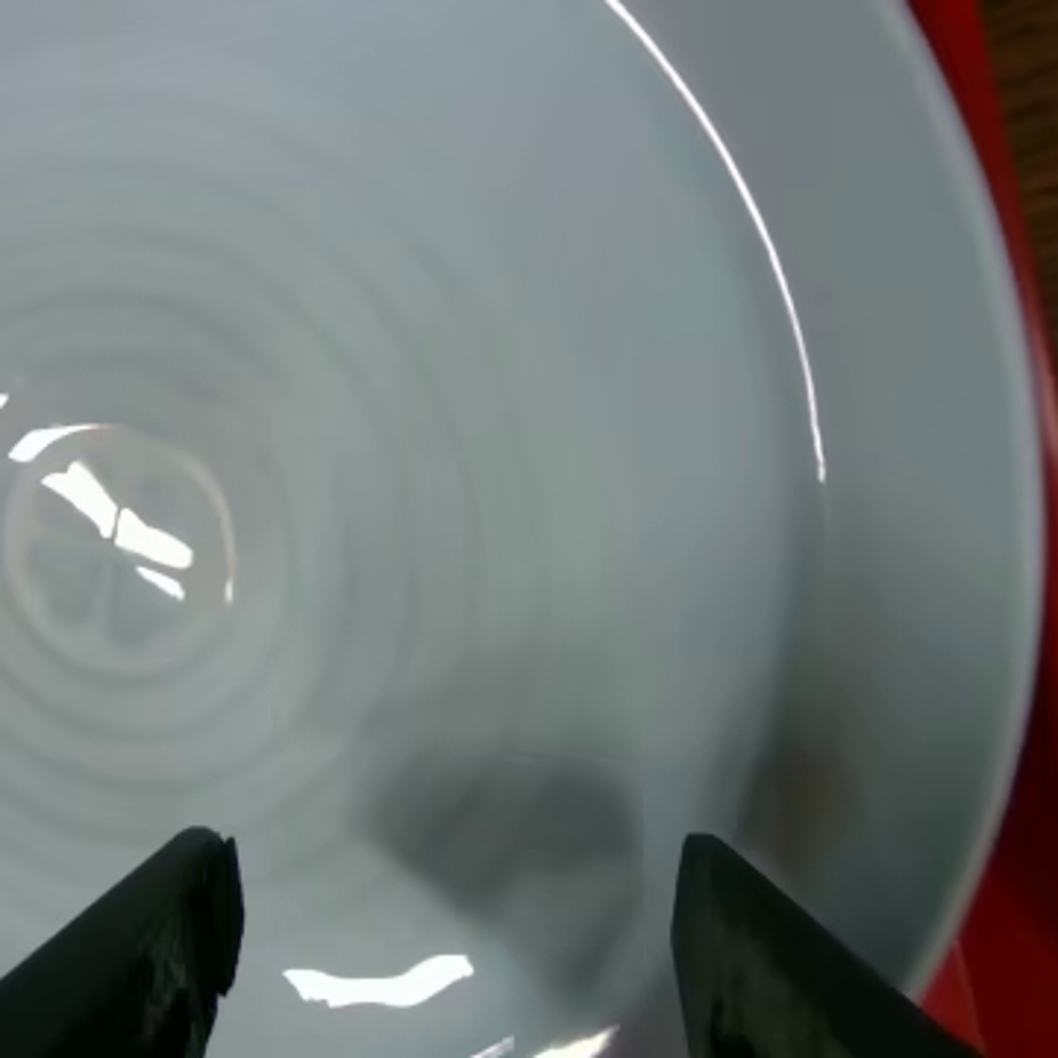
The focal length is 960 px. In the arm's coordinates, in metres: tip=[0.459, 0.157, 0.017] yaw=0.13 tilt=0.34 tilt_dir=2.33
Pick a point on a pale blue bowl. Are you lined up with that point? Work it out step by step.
Pale blue bowl: at (251, 504)
Where the gripper would land: (475, 801)
Error right in the image ≈ -0.028 m
Error up in the image ≈ 0.035 m
Image right, in the arm's axes = (cos(yaw), sin(yaw)) = (cos(0.13), sin(0.13)) = (0.992, 0.130)
Image up, in the arm's axes = (-sin(yaw), cos(yaw)) = (-0.130, 0.992)
Move = error right * image right + error up * image up = -0.028 * (0.992, 0.130) + 0.035 * (-0.130, 0.992) = (-0.032, 0.031) m
Goal = tip + move = (0.459, 0.157) + (-0.032, 0.031) = (0.427, 0.188) m
Distance to move = sqrt((-0.032)^2 + 0.031^2) = 0.045 m
Lined up (within 0.02 m)? 0.045 >= 0.02, so no
